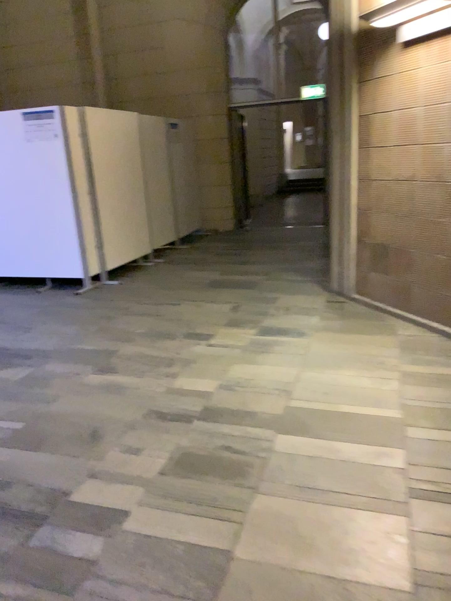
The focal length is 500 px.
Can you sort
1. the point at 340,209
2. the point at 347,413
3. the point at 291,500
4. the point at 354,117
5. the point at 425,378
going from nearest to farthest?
the point at 291,500 < the point at 347,413 < the point at 425,378 < the point at 354,117 < the point at 340,209

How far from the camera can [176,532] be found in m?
1.87

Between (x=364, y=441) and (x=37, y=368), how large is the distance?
2.30 metres

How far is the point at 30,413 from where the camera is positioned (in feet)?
9.43

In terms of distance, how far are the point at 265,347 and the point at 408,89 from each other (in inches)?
83.6

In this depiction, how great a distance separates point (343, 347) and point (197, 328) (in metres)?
1.22

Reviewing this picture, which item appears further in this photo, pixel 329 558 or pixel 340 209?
pixel 340 209

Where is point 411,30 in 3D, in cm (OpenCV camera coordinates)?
(129, -182, 345)

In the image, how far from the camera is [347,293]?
467cm

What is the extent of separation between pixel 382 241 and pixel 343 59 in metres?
1.60

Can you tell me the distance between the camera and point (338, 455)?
7.48 feet

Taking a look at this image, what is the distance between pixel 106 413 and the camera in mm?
2818

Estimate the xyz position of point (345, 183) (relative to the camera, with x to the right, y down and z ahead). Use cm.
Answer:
(105, -97, 437)

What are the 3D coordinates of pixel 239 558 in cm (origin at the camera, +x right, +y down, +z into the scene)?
(5, 91, 173)

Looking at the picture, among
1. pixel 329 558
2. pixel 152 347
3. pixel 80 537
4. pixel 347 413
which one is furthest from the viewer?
pixel 152 347

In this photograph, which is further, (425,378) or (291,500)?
(425,378)

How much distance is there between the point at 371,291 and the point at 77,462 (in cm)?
294

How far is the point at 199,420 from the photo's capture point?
2666 millimetres

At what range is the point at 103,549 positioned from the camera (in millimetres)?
1810

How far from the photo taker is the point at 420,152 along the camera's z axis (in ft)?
11.8

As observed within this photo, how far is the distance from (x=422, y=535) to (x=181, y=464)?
104 cm

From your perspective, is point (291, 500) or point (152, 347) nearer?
point (291, 500)

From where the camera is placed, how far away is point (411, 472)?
7.01ft
